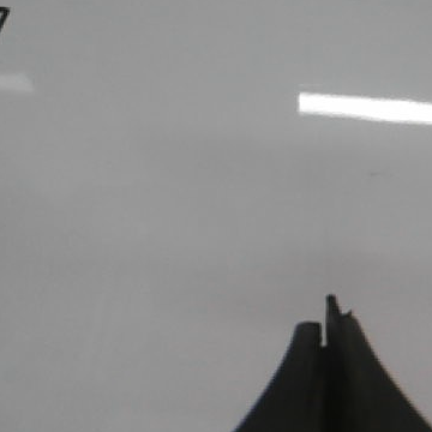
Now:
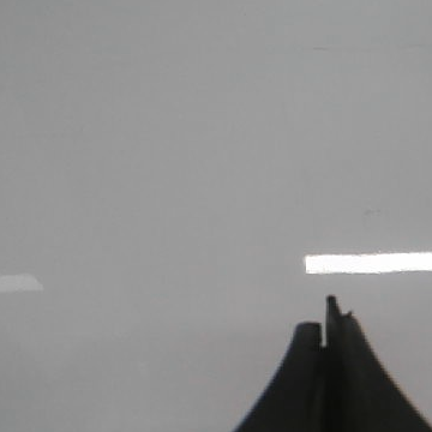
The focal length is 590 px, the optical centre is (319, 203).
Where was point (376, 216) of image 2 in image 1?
[383, 175]
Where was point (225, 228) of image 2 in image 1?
[240, 168]
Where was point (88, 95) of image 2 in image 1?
[111, 17]
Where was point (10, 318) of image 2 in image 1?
[38, 224]
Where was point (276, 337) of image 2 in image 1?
[279, 271]
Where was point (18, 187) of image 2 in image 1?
[42, 102]
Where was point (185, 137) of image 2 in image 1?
[208, 74]
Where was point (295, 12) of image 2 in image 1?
out of view
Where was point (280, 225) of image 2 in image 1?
[292, 172]
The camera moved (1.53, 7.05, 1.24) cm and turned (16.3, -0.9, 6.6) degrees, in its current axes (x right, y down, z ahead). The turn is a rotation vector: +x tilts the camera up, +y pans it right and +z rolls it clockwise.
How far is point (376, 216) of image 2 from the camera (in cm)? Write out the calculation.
In image 1: (383, 175)
Lens distortion: small
With the camera's turn undone = (383, 175) rotated by (-16.3, 0.9, -6.6) degrees = (400, 337)
Parallax in y = 337 − 216 = 121 px
Pixels from centre = 337 − 203 = 134 px
Depth = (focal length × move down − pixels from centre × move ahead) ÷ parallax = (590 × 7.05 − 134 × 1.24) ÷ 121 = (4159.5 − 166.16) ÷ 121 = 3993.34 ÷ 121 = 33.0 cm
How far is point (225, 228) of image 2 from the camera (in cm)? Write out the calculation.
In image 1: (240, 168)
Lens distortion: small
With the camera's turn undone = (240, 168) rotated by (-16.3, 0.9, -6.6) degrees = (254, 347)
Parallax in y = 347 − 228 = 119 px
Pixels from centre = 347 − 203 = 144 px
Depth = (focal length × move down − pixels from centre × move ahead) ÷ parallax = (590 × 7.05 − 144 × 1.24) ÷ 119 = (4159.5 − 178.56) ÷ 119 = 3980.94 ÷ 119 = 33.5 cm
